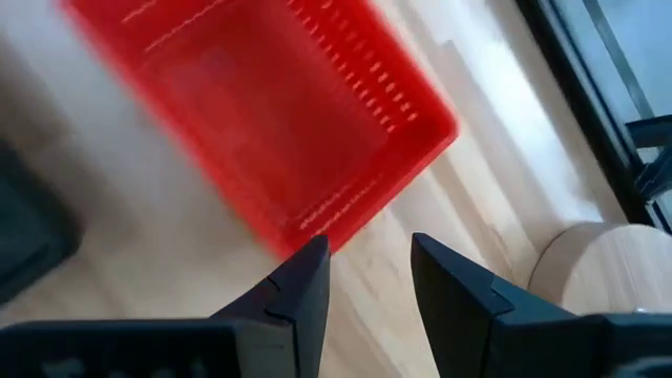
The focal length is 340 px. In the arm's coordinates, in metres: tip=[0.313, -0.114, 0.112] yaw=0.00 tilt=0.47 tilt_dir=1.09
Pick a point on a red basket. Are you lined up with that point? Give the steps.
Red basket: pixel (280, 82)
Where the gripper would land: (338, 235)
Offset right in the image ≈ -0.024 m
Offset up in the image ≈ 0.095 m
Image right, in the arm's axes = (cos(yaw), sin(yaw)) = (cos(0.00), sin(0.00)) = (1.000, 0.000)
Image up, in the arm's axes = (-sin(yaw), cos(yaw)) = (0.000, 1.000)
Move = offset right · image right + offset up · image up = -0.024 · (1.000, 0.000) + 0.095 · (0.000, 1.000) = (-0.024, 0.095) m
Goal = tip + move = (0.313, -0.114) + (-0.024, 0.095) = (0.289, -0.019) m
Length of the move = √((-0.024)² + 0.095²) = 0.098 m
Lined up (within 0.02 m)? 0.098 ≥ 0.02, so no
